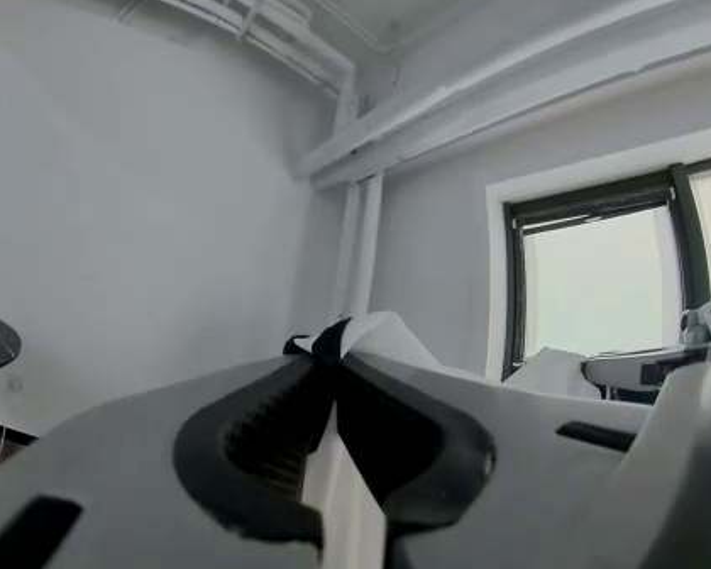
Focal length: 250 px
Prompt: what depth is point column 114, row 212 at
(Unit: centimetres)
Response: 98.1 cm from the camera.

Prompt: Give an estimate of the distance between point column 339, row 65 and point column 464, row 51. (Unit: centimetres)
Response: 88.0 cm

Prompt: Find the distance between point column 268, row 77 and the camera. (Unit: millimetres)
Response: Depth: 1538 mm.

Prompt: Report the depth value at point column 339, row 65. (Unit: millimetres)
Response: 1402 mm, roughly.

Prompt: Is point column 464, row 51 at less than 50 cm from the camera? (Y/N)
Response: N

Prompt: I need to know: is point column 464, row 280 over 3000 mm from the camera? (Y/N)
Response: N

